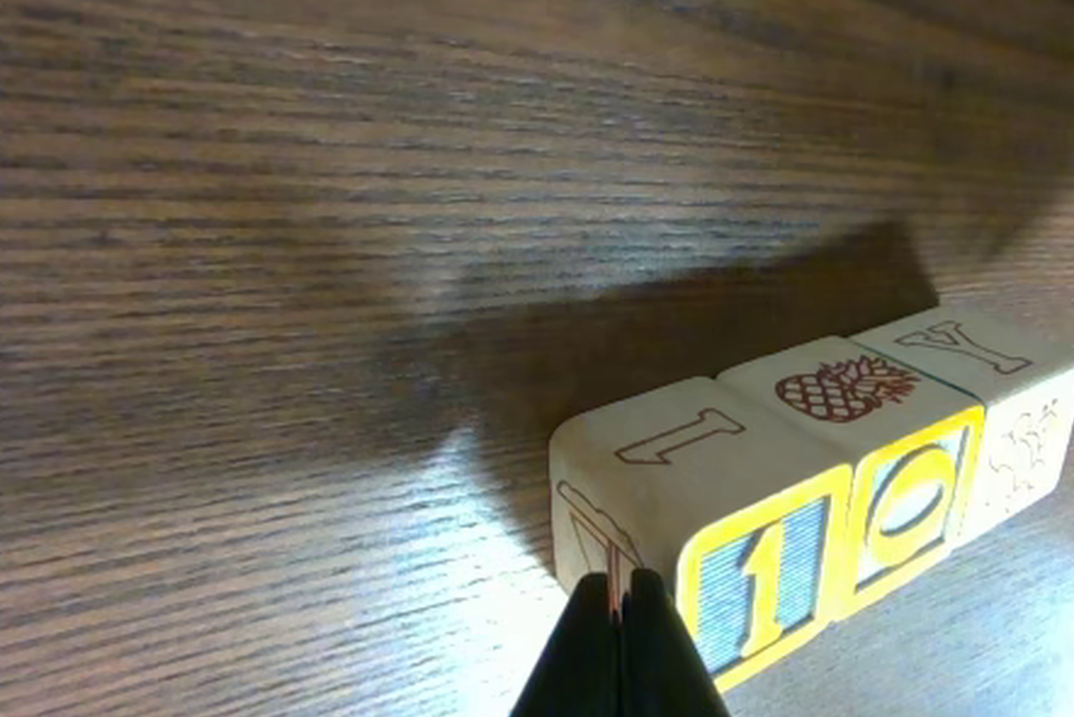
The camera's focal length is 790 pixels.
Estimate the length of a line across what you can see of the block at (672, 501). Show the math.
Actual size ≈ 4.6 cm
Edges: (558, 428), (830, 603)
Size in the image = sqrt((830 - 558)^2 + (603 - 428)^2) = 323 px
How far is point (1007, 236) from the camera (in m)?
0.16
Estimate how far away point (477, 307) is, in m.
0.10
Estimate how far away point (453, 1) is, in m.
0.09
